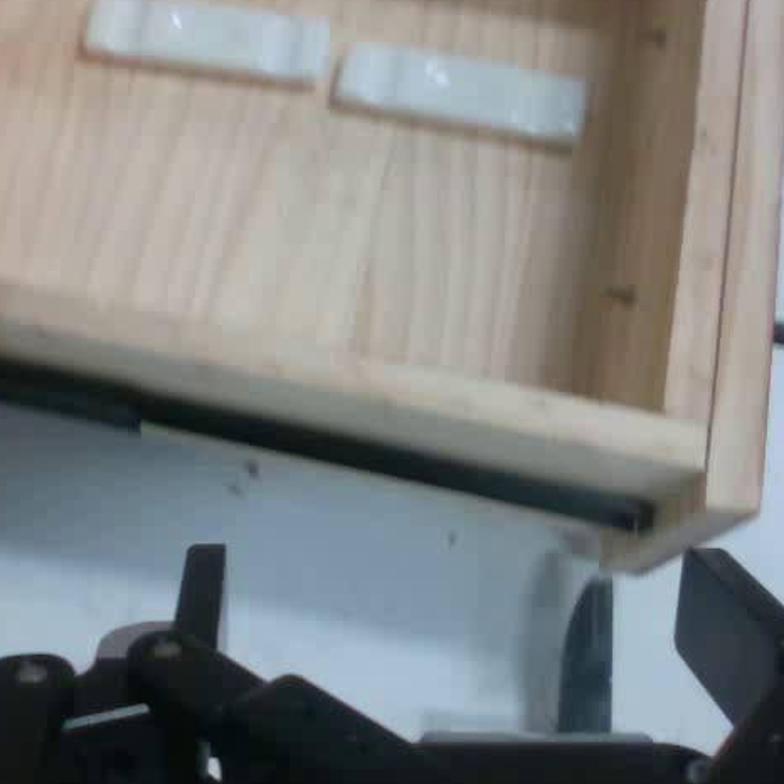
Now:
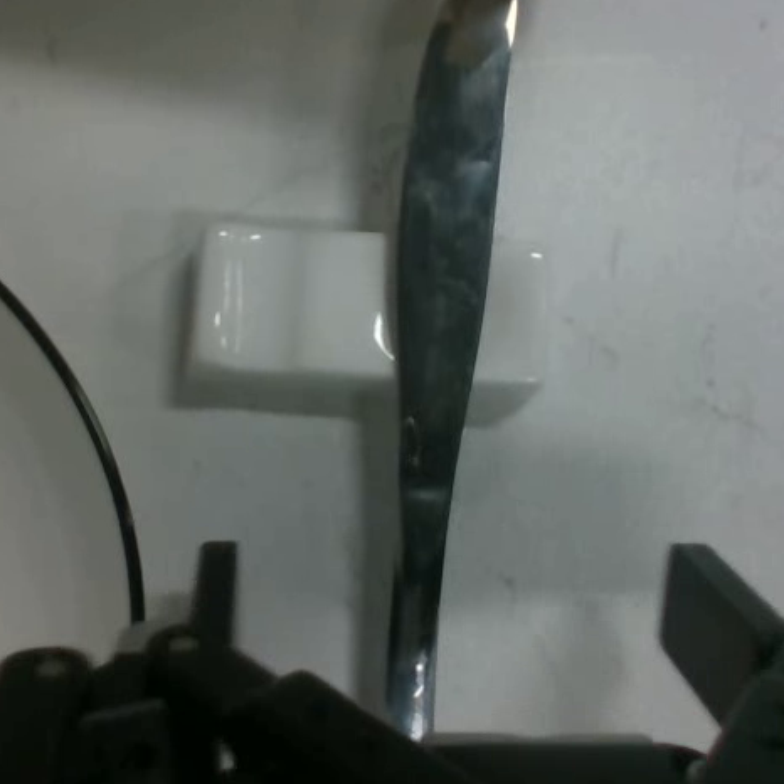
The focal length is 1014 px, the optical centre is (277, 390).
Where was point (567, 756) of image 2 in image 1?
on the gripper
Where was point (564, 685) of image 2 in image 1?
out of view
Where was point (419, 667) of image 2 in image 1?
out of view
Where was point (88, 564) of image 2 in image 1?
out of view
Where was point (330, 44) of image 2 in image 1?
[516, 608]
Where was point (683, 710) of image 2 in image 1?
out of view
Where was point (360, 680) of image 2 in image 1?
out of view
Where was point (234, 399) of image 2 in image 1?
out of view
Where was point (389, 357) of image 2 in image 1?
out of view
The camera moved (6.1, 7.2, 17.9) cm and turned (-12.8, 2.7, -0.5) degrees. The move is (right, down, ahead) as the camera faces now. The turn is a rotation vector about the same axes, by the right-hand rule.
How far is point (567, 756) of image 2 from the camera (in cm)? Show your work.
Match in image 1: it moves with the camera, so can't triangulate
Estimated depth ≈ 10.4 cm
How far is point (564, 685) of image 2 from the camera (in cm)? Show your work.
Match in image 1: out of view, so can't triangulate
Estimated depth ≈ 20.6 cm
